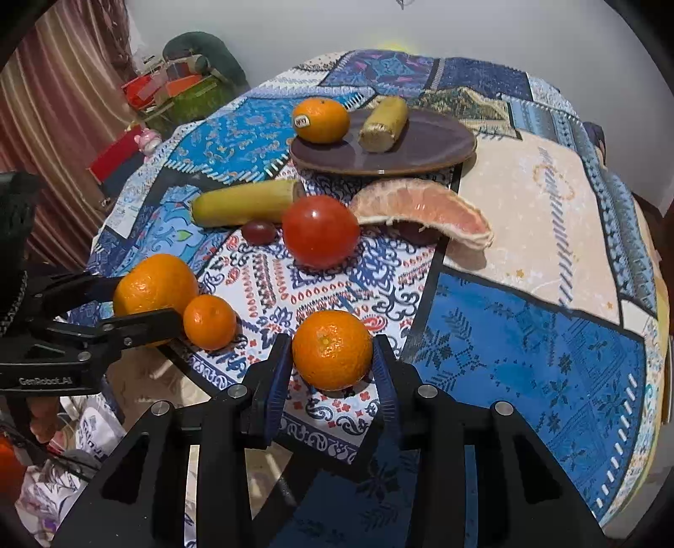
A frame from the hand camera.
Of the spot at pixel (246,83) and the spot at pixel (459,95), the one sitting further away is the spot at pixel (246,83).
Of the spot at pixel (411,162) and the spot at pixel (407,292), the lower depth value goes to the spot at pixel (407,292).
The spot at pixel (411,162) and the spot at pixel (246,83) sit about 159.5 cm from each other.
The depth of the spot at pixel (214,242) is 21.6 cm.
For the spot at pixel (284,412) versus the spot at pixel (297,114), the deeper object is the spot at pixel (297,114).
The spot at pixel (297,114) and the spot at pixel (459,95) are 29.9 cm apart.
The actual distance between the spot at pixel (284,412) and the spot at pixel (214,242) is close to 16.1 cm.
